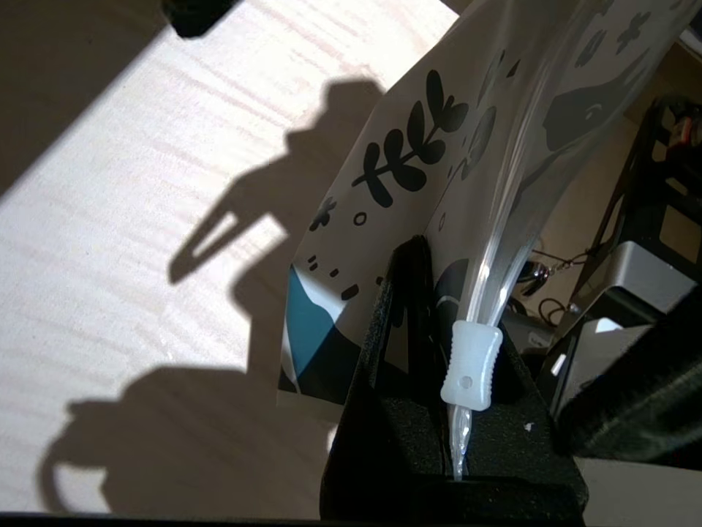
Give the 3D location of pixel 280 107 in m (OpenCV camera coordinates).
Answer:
(-0.037, -0.083, 0.260)

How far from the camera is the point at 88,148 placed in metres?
0.22

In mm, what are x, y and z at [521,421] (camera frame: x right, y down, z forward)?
(29, 27, 78)

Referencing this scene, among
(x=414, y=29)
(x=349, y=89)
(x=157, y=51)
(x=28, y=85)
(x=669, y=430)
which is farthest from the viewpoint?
(x=414, y=29)

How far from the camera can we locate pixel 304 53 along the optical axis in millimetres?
273

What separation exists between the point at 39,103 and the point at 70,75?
1.9 centimetres

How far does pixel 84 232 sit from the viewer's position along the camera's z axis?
0.701 feet

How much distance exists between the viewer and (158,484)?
0.649 ft

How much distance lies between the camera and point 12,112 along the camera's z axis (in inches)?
8.54

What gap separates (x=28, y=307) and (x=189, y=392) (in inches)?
2.80

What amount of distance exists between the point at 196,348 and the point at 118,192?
78mm

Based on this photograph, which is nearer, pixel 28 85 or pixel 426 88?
pixel 426 88

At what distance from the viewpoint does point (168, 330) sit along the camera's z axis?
214 mm

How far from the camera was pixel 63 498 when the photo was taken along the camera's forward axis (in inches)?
7.34

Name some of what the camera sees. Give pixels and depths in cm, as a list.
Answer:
- white slider (471,364): 7.6 cm

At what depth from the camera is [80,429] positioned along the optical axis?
195mm

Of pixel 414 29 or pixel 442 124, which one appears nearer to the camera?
pixel 442 124

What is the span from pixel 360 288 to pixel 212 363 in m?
0.11
